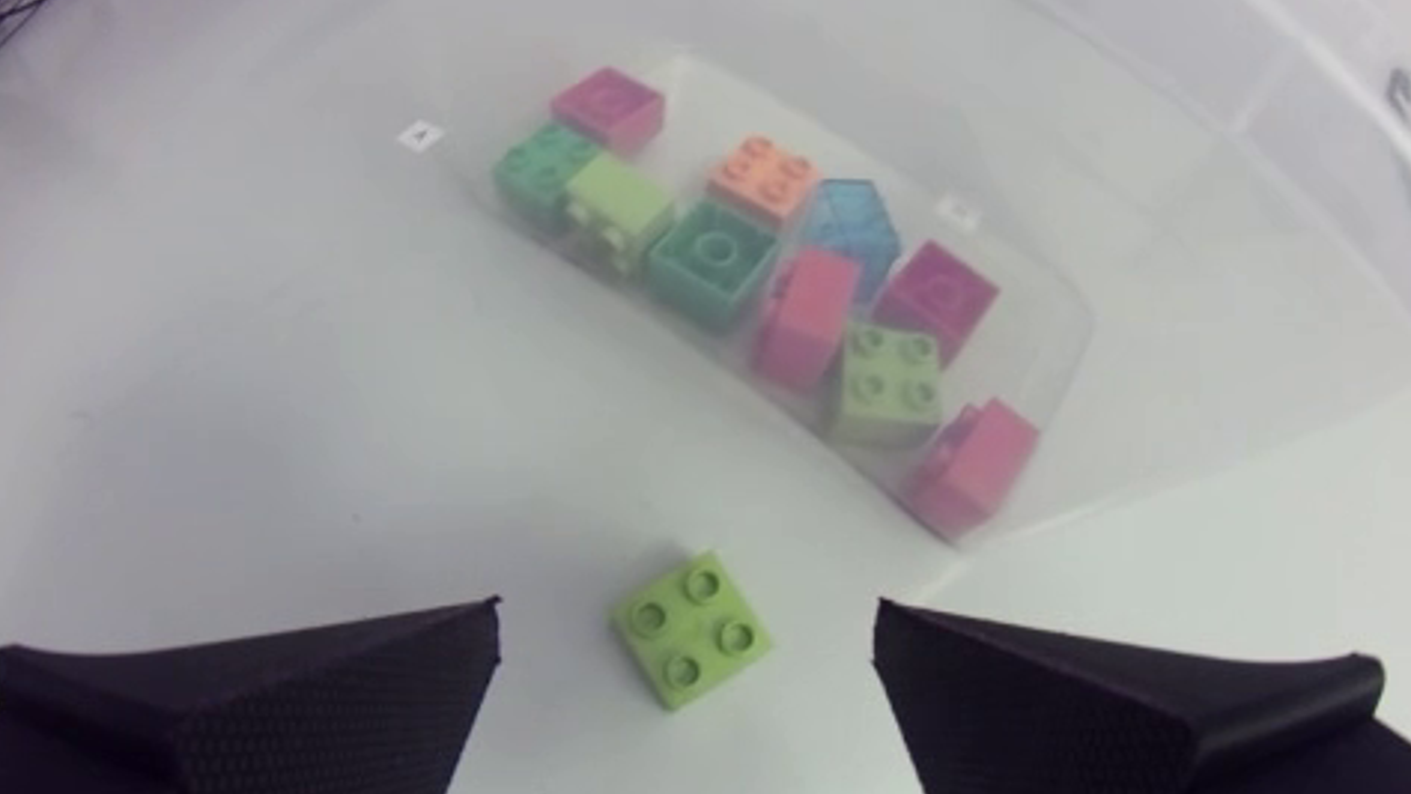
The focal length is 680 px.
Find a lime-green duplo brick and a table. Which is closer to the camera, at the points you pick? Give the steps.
Lime-green duplo brick: pixel (696, 625), depth ~ 16.9 cm
Table: pixel (216, 389), depth ~ 20.2 cm
Comparison: 16.9 < 20.2
Closer: lime-green duplo brick
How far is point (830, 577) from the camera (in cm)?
19.6
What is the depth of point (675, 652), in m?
0.166
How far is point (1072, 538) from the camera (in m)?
0.207
